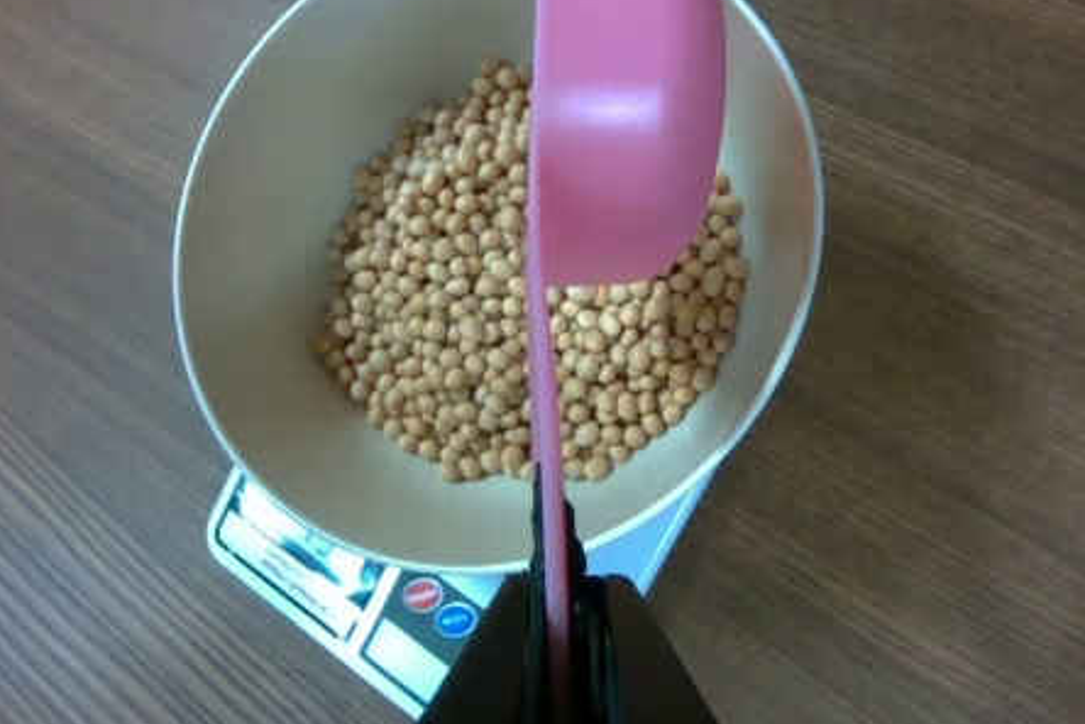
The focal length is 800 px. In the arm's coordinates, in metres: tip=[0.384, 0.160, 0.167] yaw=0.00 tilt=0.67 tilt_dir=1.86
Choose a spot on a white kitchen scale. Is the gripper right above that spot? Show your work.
White kitchen scale: at (392, 617)
Where the gripper would land: (569, 612)
Offset right in the image ≈ -0.100 m
Offset up in the image ≈ -0.028 m
Image right, in the arm's axes = (cos(yaw), sin(yaw)) = (cos(0.00), sin(0.00)) = (1.000, 0.000)
Image up, in the arm's axes = (-sin(yaw), cos(yaw)) = (0.000, 1.000)
Move = offset right × image right + offset up × image up = -0.100 × (1.000, 0.000) + (-0.028) × (0.000, 1.000) = (-0.100, -0.028) m
Goal = tip + move = (0.384, 0.160) + (-0.100, -0.028) = (0.284, 0.132) m
Length of the move = √((-0.100)² + (-0.028)²) = 0.104 m
Lined up (within 0.02 m)? 0.104 ≥ 0.02, so no
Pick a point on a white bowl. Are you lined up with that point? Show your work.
White bowl: at (375, 45)
Where the gripper would land: (569, 612)
Offset right in the image ≈ -0.083 m
Offset up in the image ≈ 0.145 m
Image right, in the arm's axes = (cos(yaw), sin(yaw)) = (cos(0.00), sin(0.00)) = (1.000, 0.000)
Image up, in the arm's axes = (-sin(yaw), cos(yaw)) = (0.000, 1.000)
Move = offset right × image right + offset up × image up = -0.083 × (1.000, 0.000) + 0.145 × (0.000, 1.000) = (-0.083, 0.145) m
Goal = tip + move = (0.384, 0.160) + (-0.083, 0.145) = (0.301, 0.305) m
Length of the move = √((-0.083)² + 0.145²) = 0.167 m
Lined up (within 0.02 m)? 0.167 ≥ 0.02, so no
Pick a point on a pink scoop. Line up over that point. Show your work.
Pink scoop: at (631, 20)
Where the gripper would land: (569, 612)
Offset right in the image ≈ 0.009 m
Offset up in the image ≈ 0.077 m
Image right, in the arm's axes = (cos(yaw), sin(yaw)) = (cos(0.00), sin(0.00)) = (1.000, 0.000)
Image up, in the arm's axes = (-sin(yaw), cos(yaw)) = (0.000, 1.000)
Move = offset right × image right + offset up × image up = 0.009 × (1.000, 0.000) + 0.077 × (0.000, 1.000) = (0.009, 0.077) m
Goal = tip + move = (0.384, 0.160) + (0.009, 0.077) = (0.393, 0.237) m
Length of the move = √(0.009² + 0.077²) = 0.078 m
Lined up before moving (within 0.02 m)? 0.078 ≥ 0.02, so no
